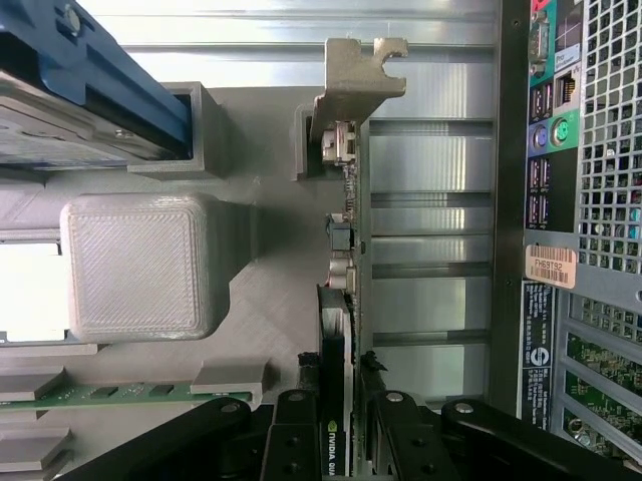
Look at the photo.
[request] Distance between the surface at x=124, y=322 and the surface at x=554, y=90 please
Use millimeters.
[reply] Approx. 200 mm.
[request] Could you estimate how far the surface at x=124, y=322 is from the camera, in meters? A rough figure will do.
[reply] Approx. 0.07 m.
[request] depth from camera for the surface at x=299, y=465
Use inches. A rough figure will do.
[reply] Approx. 3 in.
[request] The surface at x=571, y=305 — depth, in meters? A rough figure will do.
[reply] Approx. 0.20 m.
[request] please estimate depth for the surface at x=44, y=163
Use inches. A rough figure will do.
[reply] Approx. 7 in.
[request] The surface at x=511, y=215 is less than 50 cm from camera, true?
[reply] Yep.
